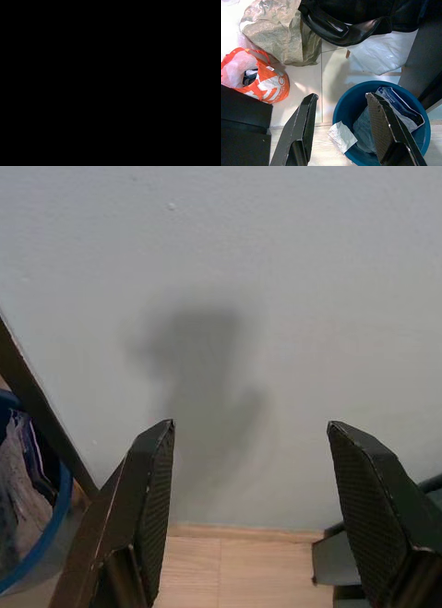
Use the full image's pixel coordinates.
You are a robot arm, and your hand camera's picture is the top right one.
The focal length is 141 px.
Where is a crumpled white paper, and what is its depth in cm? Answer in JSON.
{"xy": [342, 136], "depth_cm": 49.5}
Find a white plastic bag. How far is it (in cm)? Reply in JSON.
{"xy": [379, 51], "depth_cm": 57.4}
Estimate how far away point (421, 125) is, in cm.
44.9
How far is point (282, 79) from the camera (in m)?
0.889
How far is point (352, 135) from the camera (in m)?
0.528
